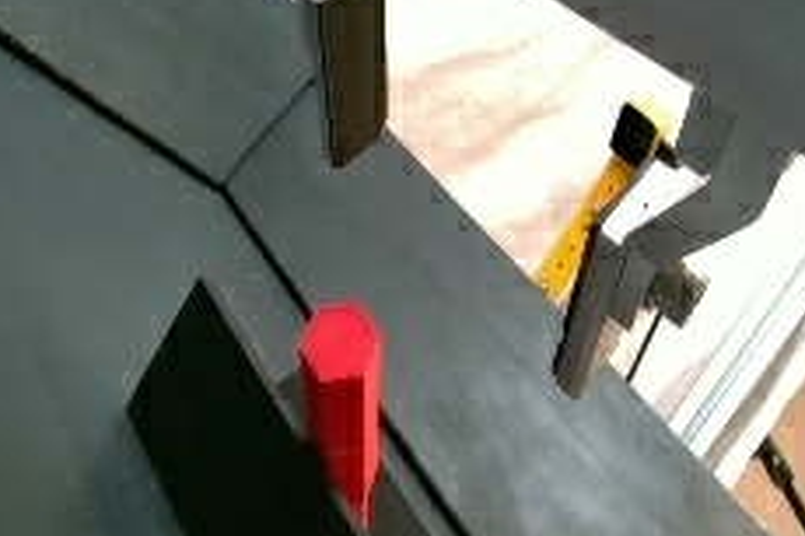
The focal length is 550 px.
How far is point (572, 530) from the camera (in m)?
0.396
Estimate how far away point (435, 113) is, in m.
0.696
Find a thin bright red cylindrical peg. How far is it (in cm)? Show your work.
Position in the image: (337, 348)
Edges: (309, 413), (376, 413)
Span in pixels = 376 − 309 = 67 px
Real span ≈ 1.9 cm
Depth = focal length × real span / span in pixels = 550 × 1.9 / 67 = 15.6 cm
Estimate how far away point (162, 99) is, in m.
0.459
